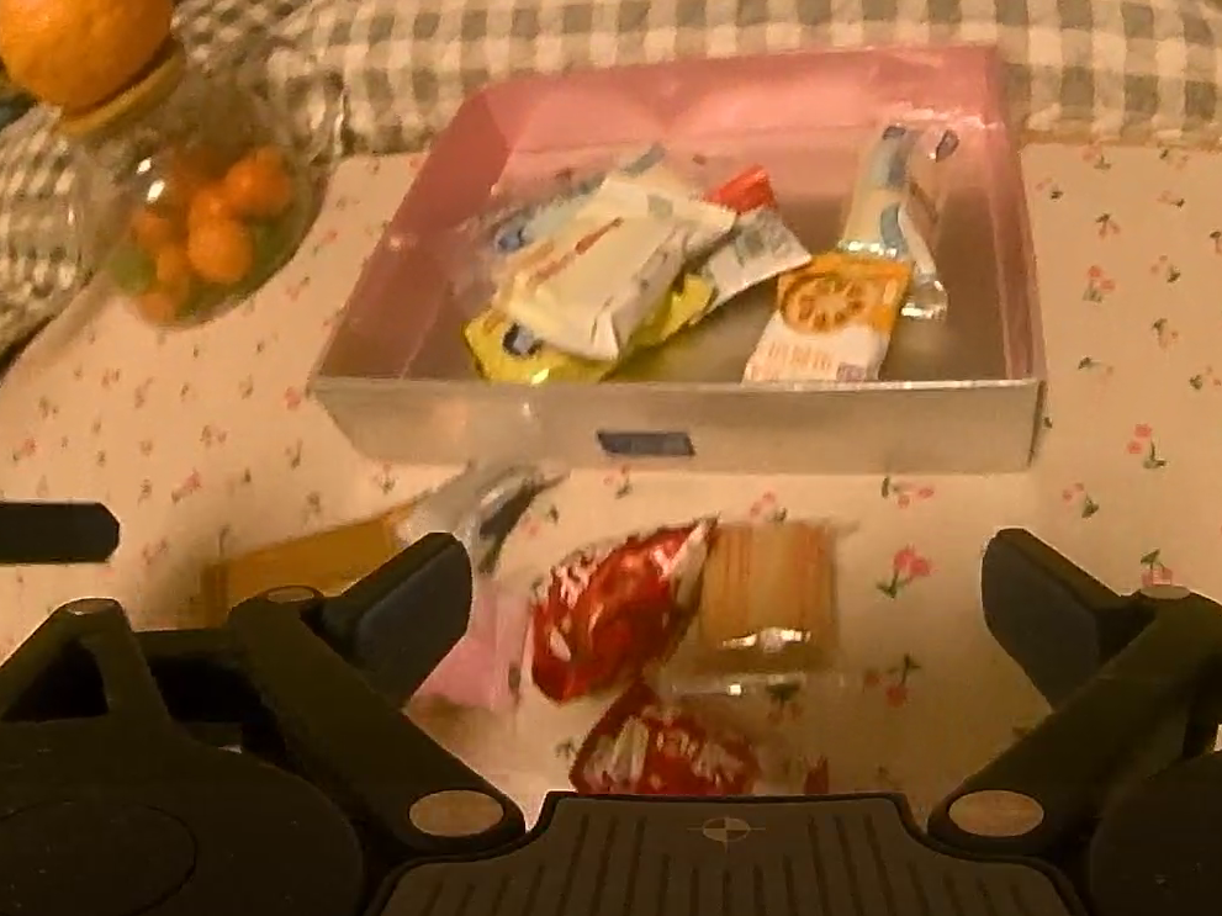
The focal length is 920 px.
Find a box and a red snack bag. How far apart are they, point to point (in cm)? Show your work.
Box: pixel (956, 404), depth ≈ 26.5 cm
Red snack bag: pixel (613, 610), depth ≈ 24.5 cm
Difference in the image plane ≈ 11.3 cm
Depth difference = 26.5 - 24.5 = 2.0 cm
Total distance = sqrt(difference in the image plane^2 + depth difference^2) = sqrt(11.3^2 + 2.0^2) = 11.5 cm
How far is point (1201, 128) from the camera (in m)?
0.387
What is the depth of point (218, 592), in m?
0.299
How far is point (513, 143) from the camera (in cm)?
46.2
